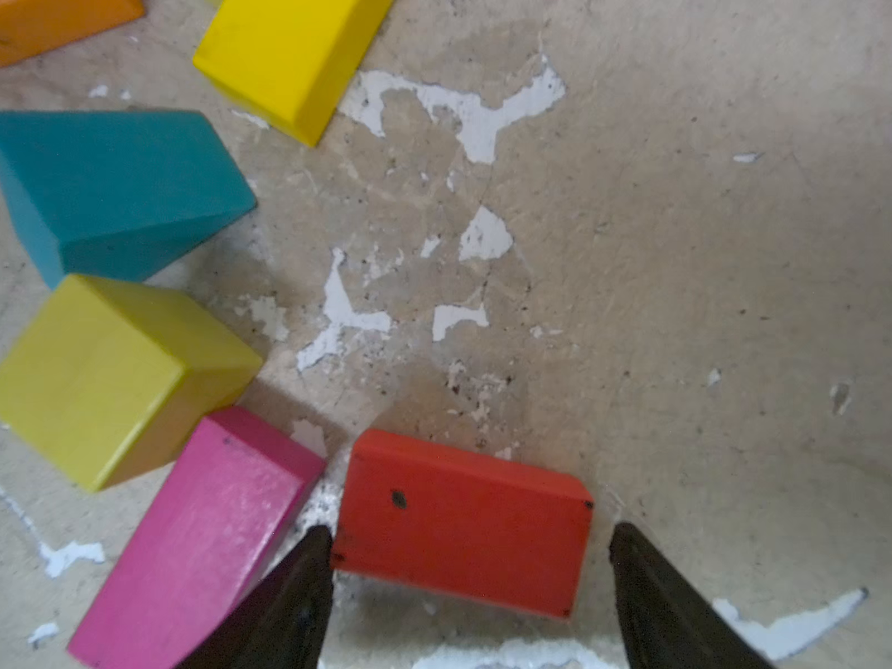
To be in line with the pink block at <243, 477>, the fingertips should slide 5.3 cm left.
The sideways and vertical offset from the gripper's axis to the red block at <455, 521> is 0.3 cm left and 1.1 cm up.
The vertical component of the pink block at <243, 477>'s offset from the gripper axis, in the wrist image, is 1.8 cm up.
